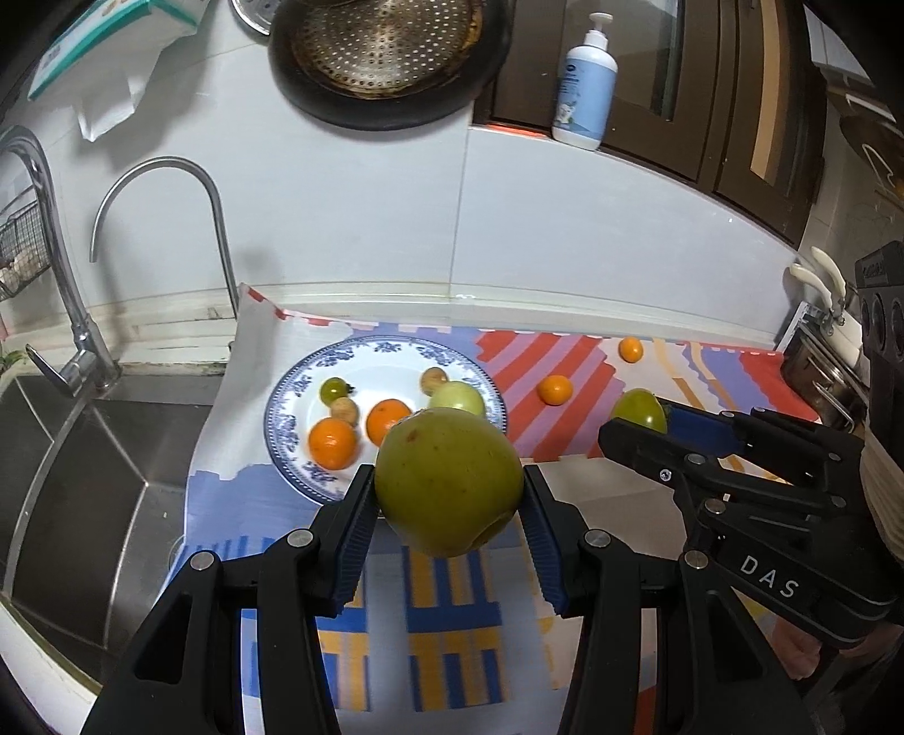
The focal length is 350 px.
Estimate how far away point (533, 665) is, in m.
0.162
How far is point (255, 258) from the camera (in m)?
0.342
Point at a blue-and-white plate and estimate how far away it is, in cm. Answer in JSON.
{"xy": [294, 407], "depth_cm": 29.6}
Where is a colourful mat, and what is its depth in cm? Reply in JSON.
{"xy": [429, 639], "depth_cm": 17.4}
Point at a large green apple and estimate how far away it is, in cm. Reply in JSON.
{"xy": [448, 481], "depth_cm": 9.2}
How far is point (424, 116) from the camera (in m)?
0.253
